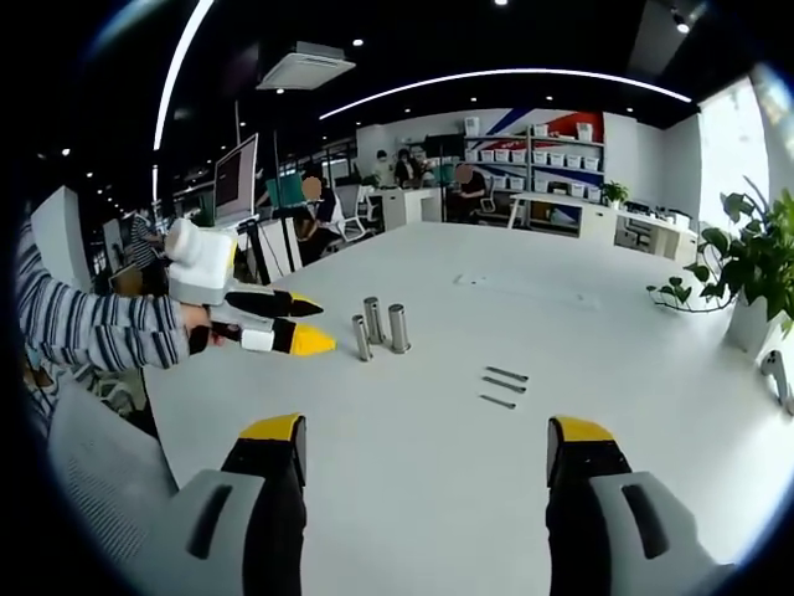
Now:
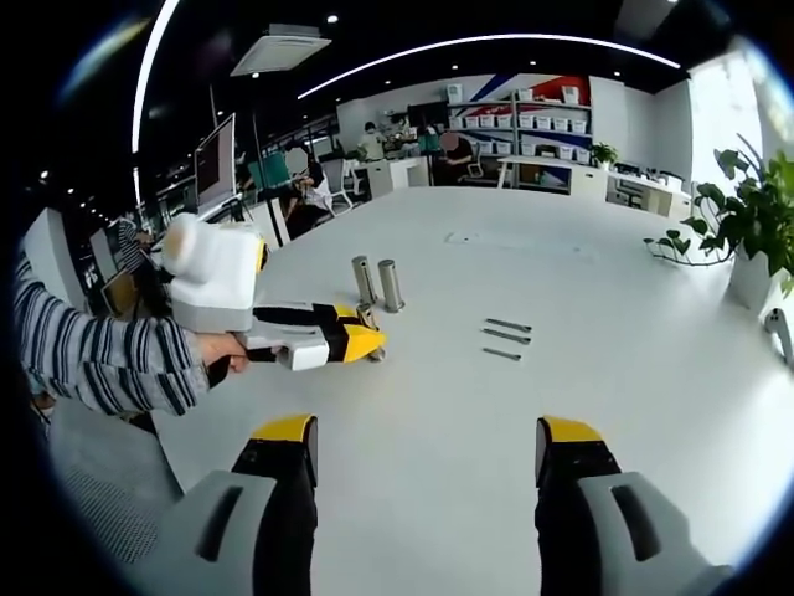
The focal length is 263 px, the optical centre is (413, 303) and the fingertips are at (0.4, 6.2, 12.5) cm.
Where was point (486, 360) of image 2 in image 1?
[483, 407]
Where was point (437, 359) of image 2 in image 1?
[437, 402]
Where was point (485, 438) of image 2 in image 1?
[477, 479]
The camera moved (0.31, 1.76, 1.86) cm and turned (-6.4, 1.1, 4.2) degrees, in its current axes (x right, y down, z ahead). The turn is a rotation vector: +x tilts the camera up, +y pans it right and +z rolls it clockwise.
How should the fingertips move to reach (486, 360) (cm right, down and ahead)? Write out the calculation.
In image 1: (483, 407)
Lens distortion: small
With the camera's turn undone = (483, 407) rotated by (6.4, -1.1, -4.2) degrees = (481, 369)
Shift in y = 369 - 360 = 9 px, too small to triangulate
Depth by eye ≈ 24.2 cm
Right of the camera ≈ 7.1 cm
Down from the camera ≈ 5.5 cm
Offset = (right, down, depth) - fingertips = (7.1, 5.5, 24.2) - (0.4, 6.2, 12.5) = (6.7, -0.7, 11.7) cm
Between the fingers? no
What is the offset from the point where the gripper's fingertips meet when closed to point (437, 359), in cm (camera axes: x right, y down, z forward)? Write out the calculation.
In image 1: (437, 402)
Lens distortion: small
With the camera's turn undone = (437, 402) rotated by (6.4, -1.1, -4.2) degrees = (437, 368)
Shift in y = 368 - 359 = 9 px, too small to triangulate
Depth by eye ≈ 25.3 cm
Right of the camera = (x - centre x) · depth / focal length = (437 - 413) · 25.3 / 263 = 2.3 cm
Down from the camera = (y - centre y) · depth / focal length = (359 - 303) · 25.3 / 263 = 5.4 cm
Offset = (right, down, depth) - fingertips = (2.3, 5.4, 25.3) - (0.4, 6.2, 12.5) = (1.9, -0.8, 12.8) cm
Between the fingers? no
